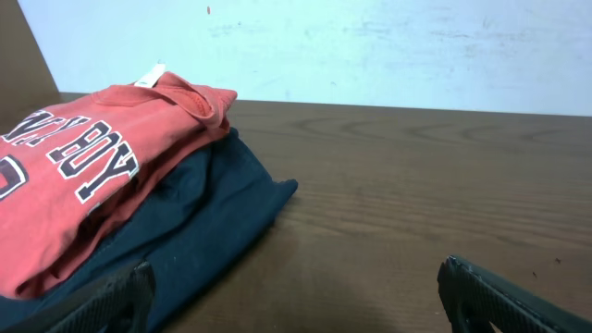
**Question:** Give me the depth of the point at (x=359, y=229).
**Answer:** Around 33.1 centimetres.

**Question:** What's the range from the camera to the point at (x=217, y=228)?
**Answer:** Around 27.3 centimetres.

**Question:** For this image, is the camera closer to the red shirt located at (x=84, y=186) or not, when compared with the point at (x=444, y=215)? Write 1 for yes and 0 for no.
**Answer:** 1

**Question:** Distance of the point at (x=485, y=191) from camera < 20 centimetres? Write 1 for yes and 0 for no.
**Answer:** 0

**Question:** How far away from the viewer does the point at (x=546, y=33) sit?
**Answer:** Around 51.1 centimetres.

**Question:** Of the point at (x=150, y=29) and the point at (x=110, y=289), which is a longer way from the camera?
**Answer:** The point at (x=150, y=29).

